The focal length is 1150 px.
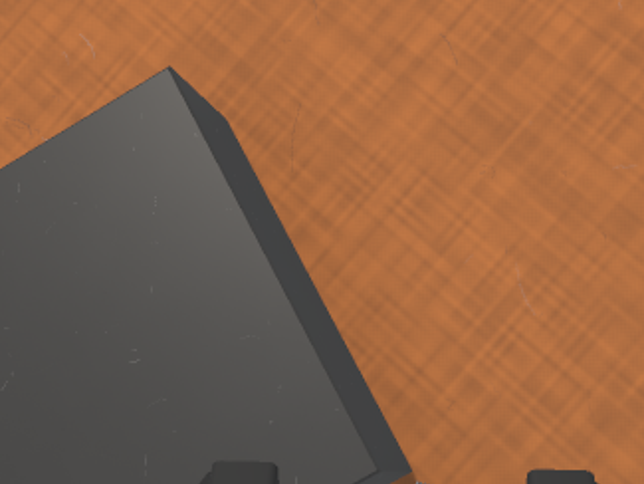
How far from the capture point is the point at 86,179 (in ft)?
1.120

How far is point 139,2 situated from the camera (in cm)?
41.1

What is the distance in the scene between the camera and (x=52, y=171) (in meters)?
0.345

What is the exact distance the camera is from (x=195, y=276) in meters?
0.328

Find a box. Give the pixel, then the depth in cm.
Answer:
(106,362), 32.9 cm

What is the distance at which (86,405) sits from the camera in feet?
1.076

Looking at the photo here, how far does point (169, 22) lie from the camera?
1.336 ft

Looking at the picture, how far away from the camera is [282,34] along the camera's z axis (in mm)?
396
